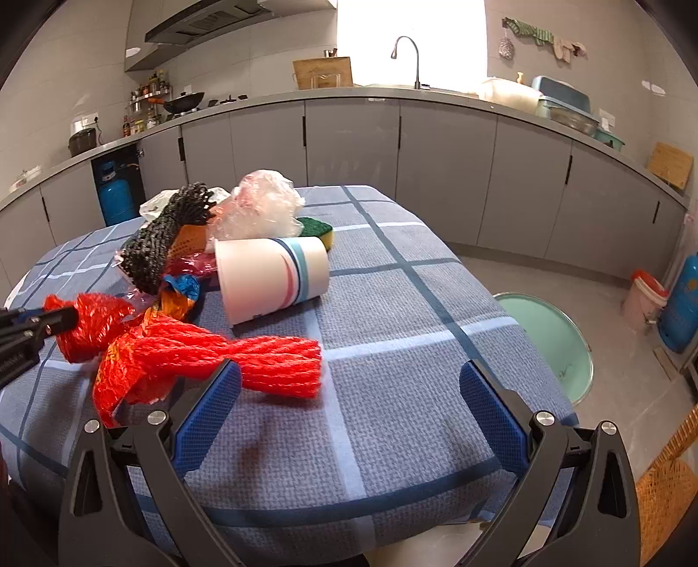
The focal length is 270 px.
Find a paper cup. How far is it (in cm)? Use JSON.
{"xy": [265, 276], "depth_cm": 18.7}
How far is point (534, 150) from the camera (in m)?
0.873
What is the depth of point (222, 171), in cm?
127.8
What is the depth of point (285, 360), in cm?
13.9
